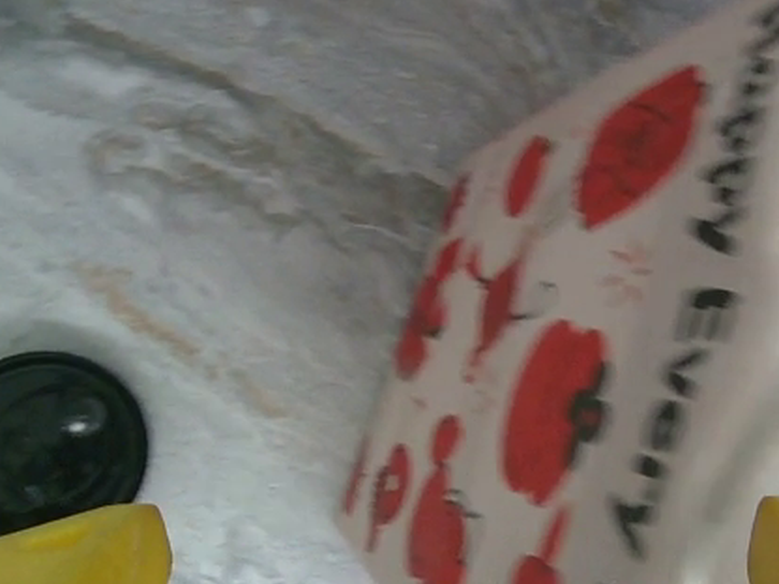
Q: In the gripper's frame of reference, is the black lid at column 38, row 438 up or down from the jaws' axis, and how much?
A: Down by 14.1 cm
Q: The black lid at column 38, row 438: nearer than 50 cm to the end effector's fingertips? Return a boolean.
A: True
